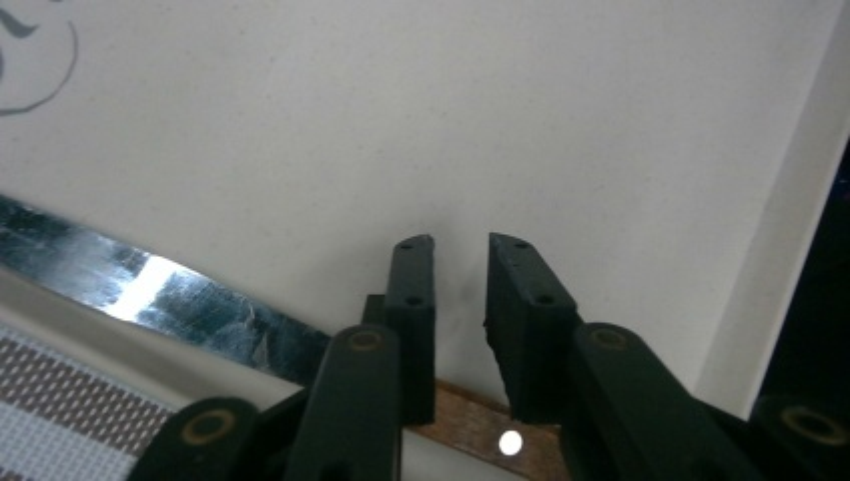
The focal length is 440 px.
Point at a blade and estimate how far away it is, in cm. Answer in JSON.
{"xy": [111, 275], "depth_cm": 9.8}
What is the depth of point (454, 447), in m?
0.103
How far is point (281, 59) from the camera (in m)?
0.114
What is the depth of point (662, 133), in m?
0.148
